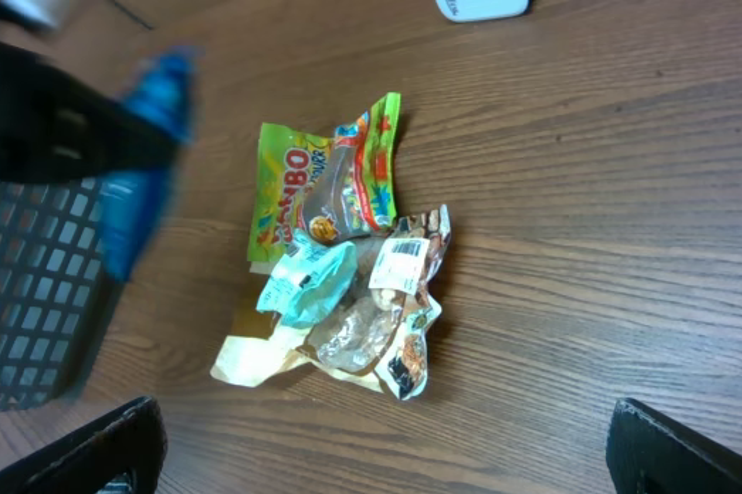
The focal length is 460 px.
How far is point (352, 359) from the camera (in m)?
0.35
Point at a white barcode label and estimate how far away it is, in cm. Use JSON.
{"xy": [402, 257], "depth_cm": 36.2}
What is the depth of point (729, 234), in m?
0.28
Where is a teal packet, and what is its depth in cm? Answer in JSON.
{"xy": [312, 274], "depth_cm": 33.6}
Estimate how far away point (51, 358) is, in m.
0.57
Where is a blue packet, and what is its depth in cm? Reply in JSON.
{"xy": [136, 189], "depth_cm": 28.1}
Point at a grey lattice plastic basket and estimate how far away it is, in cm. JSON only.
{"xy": [26, 295], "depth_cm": 54.0}
